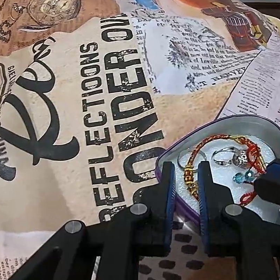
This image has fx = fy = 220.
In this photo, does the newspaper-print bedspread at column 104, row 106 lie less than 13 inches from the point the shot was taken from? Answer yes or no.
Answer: yes
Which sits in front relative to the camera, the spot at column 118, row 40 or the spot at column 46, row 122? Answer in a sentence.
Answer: The spot at column 118, row 40 and the spot at column 46, row 122 differ in depth, and the closer of them is the spot at column 46, row 122.
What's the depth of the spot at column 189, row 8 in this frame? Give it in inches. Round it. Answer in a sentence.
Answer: The spot at column 189, row 8 appears at a camera distance of 17 inches.
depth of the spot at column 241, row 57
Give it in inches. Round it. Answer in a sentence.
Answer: The z-distance from the camera to the spot at column 241, row 57 is 10 inches.
